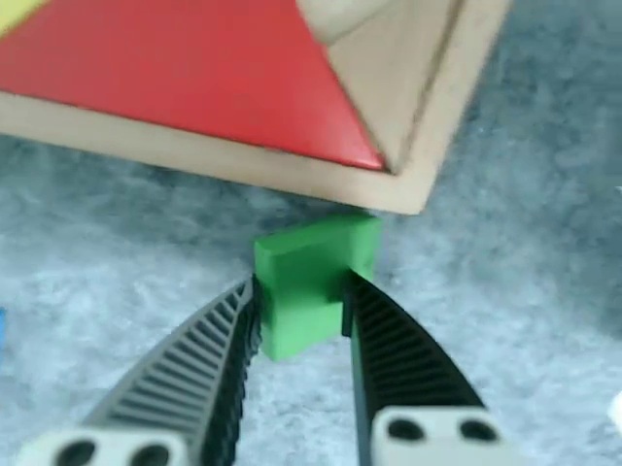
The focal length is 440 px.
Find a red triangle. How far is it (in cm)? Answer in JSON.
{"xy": [236, 70], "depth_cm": 9.6}
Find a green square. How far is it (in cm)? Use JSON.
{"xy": [303, 262], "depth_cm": 11.1}
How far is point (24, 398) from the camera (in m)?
0.136
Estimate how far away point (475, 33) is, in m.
0.098
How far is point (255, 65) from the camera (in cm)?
9.6
